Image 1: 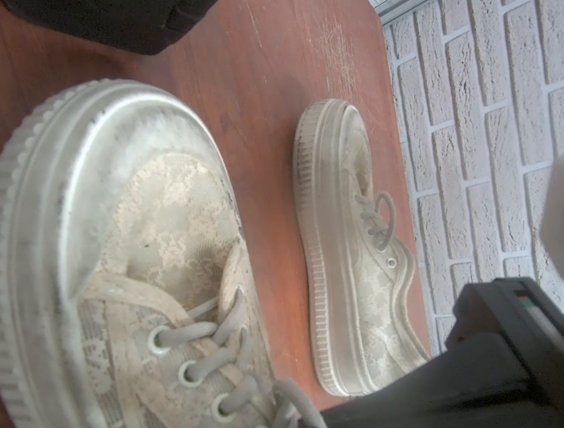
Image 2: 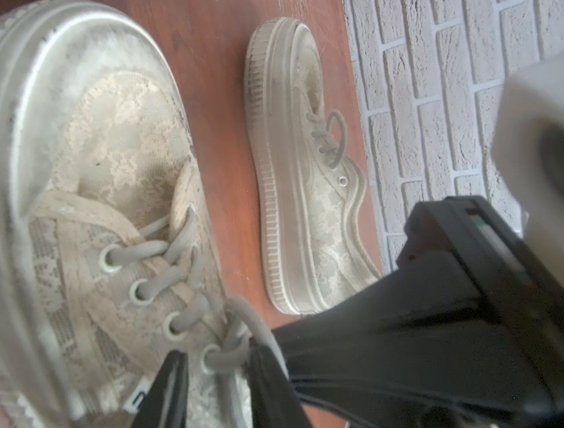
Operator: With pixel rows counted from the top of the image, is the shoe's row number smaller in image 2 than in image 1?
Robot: yes
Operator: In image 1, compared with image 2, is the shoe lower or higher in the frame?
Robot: lower
